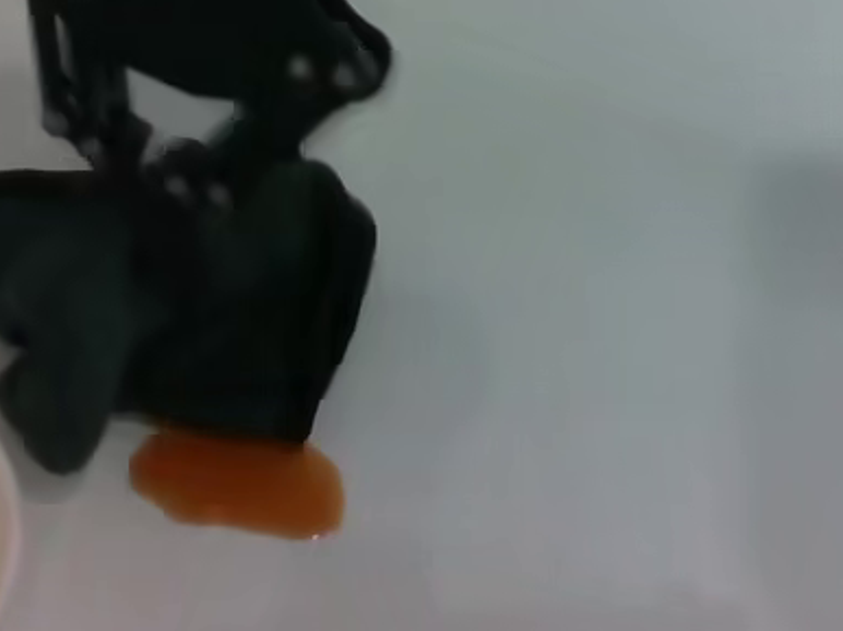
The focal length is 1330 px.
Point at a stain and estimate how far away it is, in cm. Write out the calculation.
Position in the image: (236, 483)
Edge pixels: (130, 473), (343, 496)
Apparent size = sqrt((343 - 130)^2 + (496 - 473)^2) = 214 px
True size: about 4.9 cm
Depth = focal length * true size / apparent size = 1330 * 4.9 / 214 = 30.5 cm
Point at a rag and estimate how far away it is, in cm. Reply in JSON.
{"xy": [162, 300], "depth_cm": 30.4}
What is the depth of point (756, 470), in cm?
33.5
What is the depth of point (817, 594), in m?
0.31
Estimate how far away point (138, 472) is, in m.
0.31
